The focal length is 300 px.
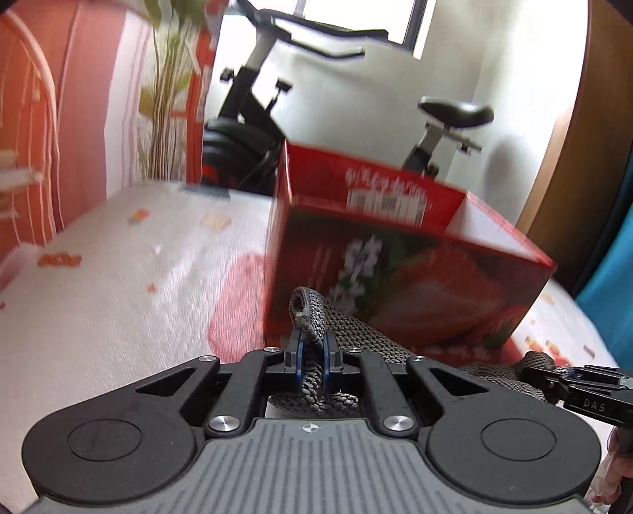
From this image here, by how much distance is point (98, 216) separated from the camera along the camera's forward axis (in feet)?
1.115

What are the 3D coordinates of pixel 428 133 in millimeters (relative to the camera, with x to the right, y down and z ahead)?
(355, -403, 784)

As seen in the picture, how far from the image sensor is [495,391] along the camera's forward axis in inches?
2.47

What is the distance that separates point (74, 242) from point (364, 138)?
103.6cm

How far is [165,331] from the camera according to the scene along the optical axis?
22.6 cm

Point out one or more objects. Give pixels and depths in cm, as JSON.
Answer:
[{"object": "red strawberry-printed cardboard box", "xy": [415, 277], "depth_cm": 23.1}, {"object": "grey-brown knitted cloth", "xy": [356, 328], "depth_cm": 14.9}, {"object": "exercise bike", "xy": [455, 115], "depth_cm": 70.4}]

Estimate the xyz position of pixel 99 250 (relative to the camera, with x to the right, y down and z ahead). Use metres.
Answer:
(-0.252, -0.018, 0.283)

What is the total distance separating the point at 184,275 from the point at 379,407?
276mm

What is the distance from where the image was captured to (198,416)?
6.7 centimetres

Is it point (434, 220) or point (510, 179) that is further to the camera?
point (510, 179)

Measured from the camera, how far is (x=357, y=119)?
102.1cm

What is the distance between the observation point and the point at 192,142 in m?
0.648

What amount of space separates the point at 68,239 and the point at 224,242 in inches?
8.47

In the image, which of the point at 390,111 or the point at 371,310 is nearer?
the point at 371,310

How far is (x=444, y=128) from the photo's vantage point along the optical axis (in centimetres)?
77.4

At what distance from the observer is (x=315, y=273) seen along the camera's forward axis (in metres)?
0.221

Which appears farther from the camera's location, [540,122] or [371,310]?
[540,122]

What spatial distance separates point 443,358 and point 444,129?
0.762 m
